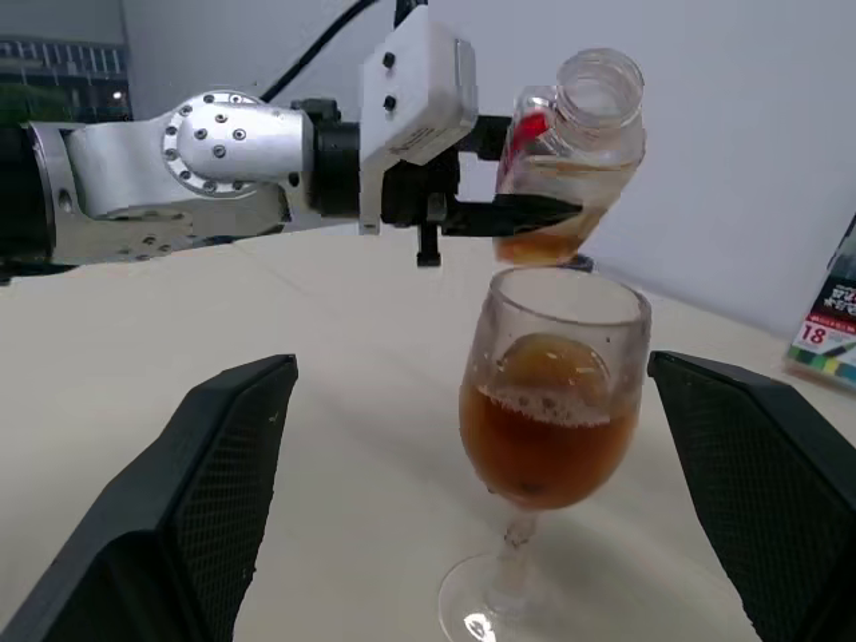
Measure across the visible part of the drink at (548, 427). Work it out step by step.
True size ≈ 6.6 cm
Endpoints: (499, 363), (595, 488)
Size in pixels = √((595 - 499)² + (488 - 363)²) = 158 px
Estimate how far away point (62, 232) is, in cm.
23.0
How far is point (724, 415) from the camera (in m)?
0.080
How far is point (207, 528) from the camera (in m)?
0.065
